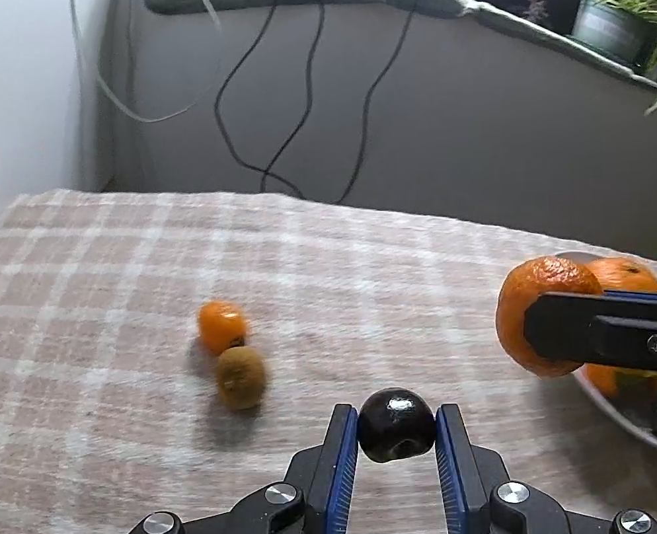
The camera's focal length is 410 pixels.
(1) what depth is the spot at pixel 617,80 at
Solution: 49.8 cm
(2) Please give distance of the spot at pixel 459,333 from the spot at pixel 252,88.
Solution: 42.7 cm
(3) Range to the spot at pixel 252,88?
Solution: 49.9 cm
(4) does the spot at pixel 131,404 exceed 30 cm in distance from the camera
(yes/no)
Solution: no
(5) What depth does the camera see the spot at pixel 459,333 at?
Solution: 23.2 cm
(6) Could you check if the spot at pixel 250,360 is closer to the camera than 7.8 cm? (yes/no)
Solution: no
